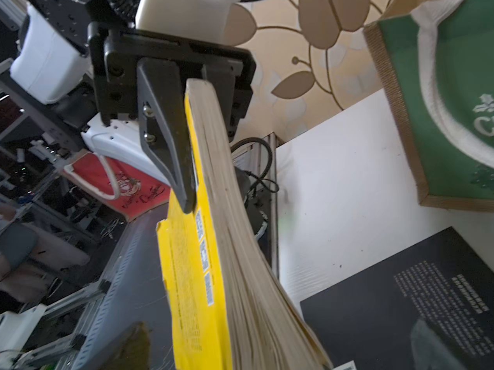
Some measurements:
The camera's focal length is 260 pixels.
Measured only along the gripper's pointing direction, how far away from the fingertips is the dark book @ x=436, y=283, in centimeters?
The approach-axis offset between the TCP and the dark book @ x=436, y=283 is 15.6 cm.
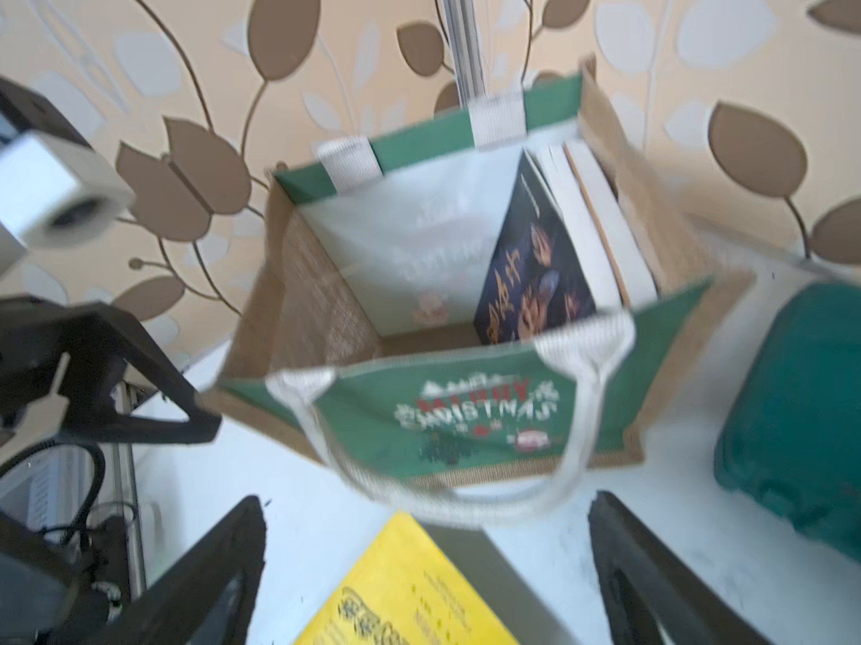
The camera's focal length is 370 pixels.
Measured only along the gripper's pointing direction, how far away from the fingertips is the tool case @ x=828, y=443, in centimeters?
The approach-axis offset between the TCP and the tool case @ x=828, y=443 is 12.7 cm.
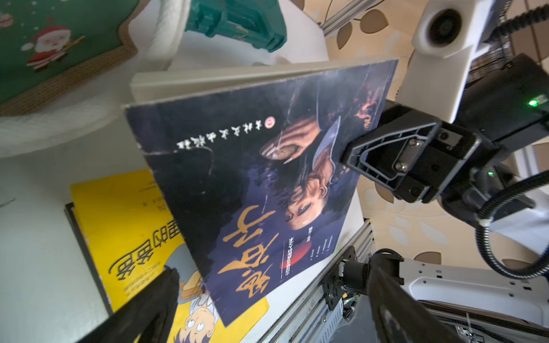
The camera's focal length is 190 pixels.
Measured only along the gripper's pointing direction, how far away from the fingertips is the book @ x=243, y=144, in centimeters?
The approach-axis offset between the TCP and the book @ x=243, y=144 is 2.9 cm.
